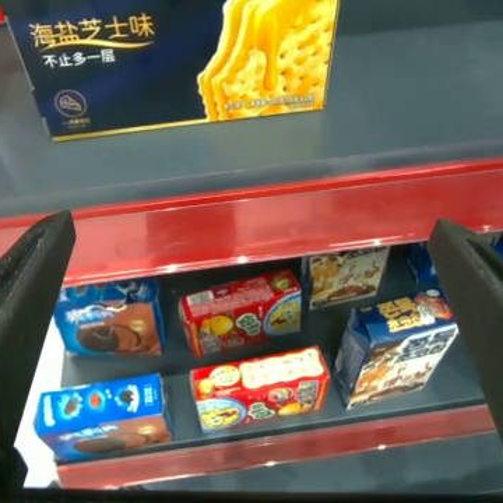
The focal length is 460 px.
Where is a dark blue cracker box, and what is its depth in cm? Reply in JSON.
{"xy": [105, 418], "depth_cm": 44.6}
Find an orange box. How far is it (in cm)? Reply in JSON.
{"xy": [253, 390], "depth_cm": 46.2}
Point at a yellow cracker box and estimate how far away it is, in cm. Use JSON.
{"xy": [141, 64], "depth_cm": 22.1}
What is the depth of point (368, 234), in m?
0.234
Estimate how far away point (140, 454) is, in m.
0.494
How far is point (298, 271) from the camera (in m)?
0.581
